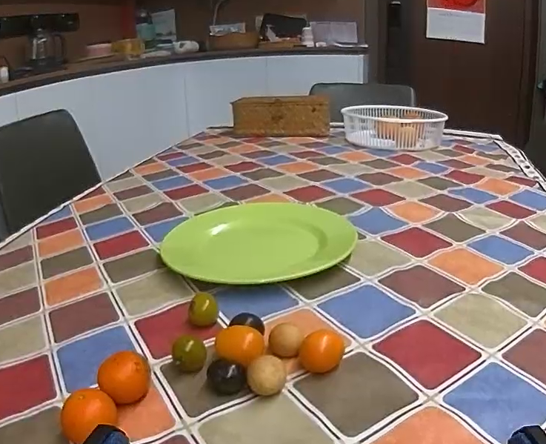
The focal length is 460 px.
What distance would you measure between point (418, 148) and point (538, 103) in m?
1.671

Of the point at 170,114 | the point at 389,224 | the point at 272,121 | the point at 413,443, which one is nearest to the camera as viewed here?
the point at 413,443

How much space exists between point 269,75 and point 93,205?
5.357 feet

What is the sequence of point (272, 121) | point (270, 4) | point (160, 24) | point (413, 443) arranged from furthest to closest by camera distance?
point (160, 24), point (270, 4), point (272, 121), point (413, 443)

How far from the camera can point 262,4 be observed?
2.335 meters

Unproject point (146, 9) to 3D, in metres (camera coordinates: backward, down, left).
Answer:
(-2.484, -1.299, 0.776)

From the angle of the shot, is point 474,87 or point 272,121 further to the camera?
point 474,87

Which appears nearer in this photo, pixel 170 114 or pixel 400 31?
pixel 170 114

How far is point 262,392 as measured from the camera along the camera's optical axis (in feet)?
0.967

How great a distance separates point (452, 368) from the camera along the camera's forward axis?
31.5 cm

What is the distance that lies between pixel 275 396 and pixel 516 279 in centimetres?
30.1

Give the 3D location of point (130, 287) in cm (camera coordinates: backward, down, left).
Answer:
(-46.6, 6.6, 15.2)

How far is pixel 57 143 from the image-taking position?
1.291 metres

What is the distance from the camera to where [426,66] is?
2421 mm

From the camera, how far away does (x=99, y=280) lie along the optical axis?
487 millimetres

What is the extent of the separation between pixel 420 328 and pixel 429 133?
2.481ft

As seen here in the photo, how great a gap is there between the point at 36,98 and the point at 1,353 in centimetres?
118.2

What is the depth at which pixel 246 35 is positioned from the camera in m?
2.267

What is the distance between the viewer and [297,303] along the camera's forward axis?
41.8 centimetres

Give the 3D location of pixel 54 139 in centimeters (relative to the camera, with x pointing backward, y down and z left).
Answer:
(-128.2, -27.1, 67.1)

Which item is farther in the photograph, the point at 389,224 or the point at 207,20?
the point at 207,20

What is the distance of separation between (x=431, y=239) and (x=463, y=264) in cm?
7.2

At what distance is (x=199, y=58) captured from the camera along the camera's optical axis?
88.53 inches
